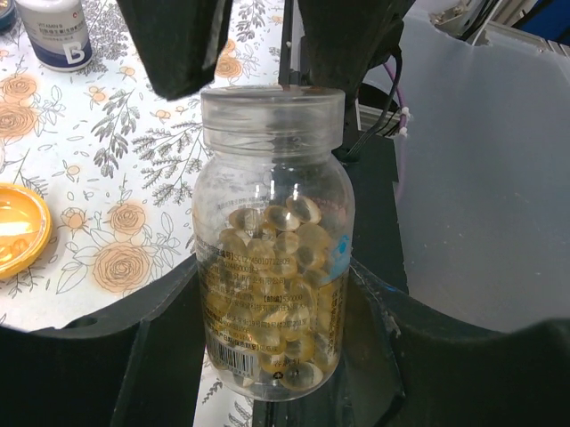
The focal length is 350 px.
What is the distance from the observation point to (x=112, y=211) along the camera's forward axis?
27.9cm

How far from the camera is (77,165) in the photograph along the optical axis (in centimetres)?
29.2

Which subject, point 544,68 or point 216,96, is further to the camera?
point 544,68

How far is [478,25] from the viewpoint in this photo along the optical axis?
1.905 feet

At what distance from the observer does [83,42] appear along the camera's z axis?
0.329m

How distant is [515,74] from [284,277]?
663mm

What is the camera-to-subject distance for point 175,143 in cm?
32.8

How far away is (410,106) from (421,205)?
158 mm

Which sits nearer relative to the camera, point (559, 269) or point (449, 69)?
point (559, 269)

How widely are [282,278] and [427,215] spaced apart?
0.309 metres

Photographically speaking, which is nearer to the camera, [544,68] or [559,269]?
[559,269]

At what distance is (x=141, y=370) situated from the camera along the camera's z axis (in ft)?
0.233

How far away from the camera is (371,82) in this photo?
457 mm

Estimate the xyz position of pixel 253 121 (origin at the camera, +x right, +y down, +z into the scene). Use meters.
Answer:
(-0.006, -0.022, 0.082)

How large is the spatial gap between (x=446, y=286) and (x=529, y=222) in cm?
16.2

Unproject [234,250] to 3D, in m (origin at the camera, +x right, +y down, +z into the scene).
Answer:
(-0.012, 0.009, 0.094)

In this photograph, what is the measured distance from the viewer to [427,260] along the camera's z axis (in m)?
0.333

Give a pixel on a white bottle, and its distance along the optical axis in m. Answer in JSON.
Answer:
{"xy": [53, 31], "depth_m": 0.303}
